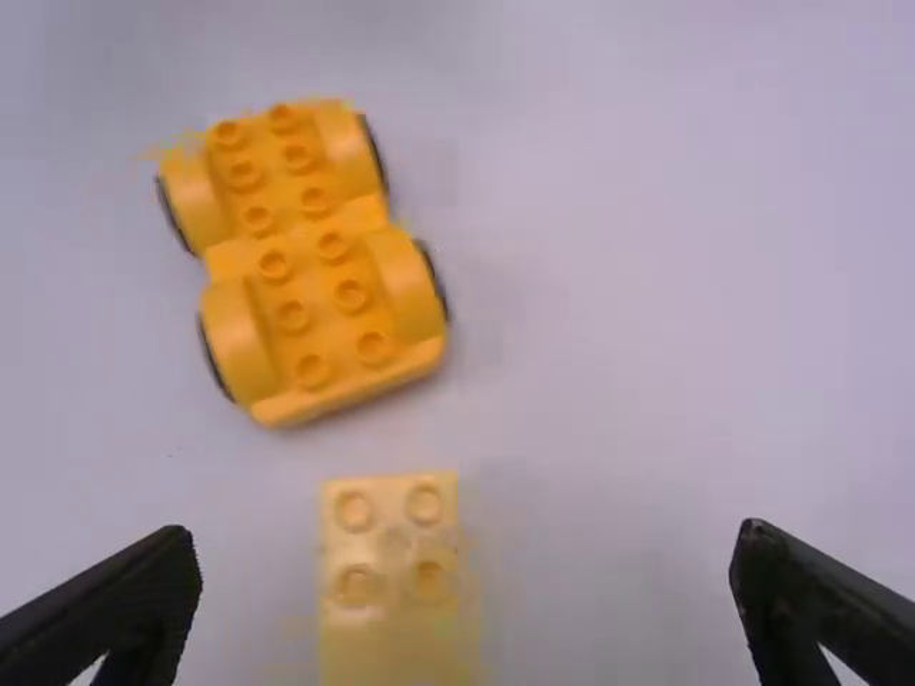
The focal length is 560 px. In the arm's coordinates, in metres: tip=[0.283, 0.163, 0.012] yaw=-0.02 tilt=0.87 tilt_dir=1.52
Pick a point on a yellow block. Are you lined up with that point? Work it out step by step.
Yellow block: pixel (398, 599)
Spot straight below the gripper: (458, 565)
Offset right in the picture: about -0.013 m
Offset up in the picture: about -0.006 m
Picture right, in the arm's axes = (cos(yaw), sin(yaw)) = (cos(-0.02), sin(-0.02)) = (1.000, -0.020)
Picture up, in the arm's axes = (-sin(yaw), cos(yaw)) = (0.020, 1.000)
Move = offset right * picture right + offset up * picture up = -0.013 * (1.000, -0.020) + (-0.006) * (0.020, 1.000) = (-0.013, -0.006) m
Goal = tip + move = (0.283, 0.163) + (-0.013, -0.006) = (0.270, 0.157) m
Length of the move = sqrt((-0.013)^2 + (-0.006)^2) = 0.014 m
Lined up (within 0.02 m)? 0.014 < 0.02, so yes
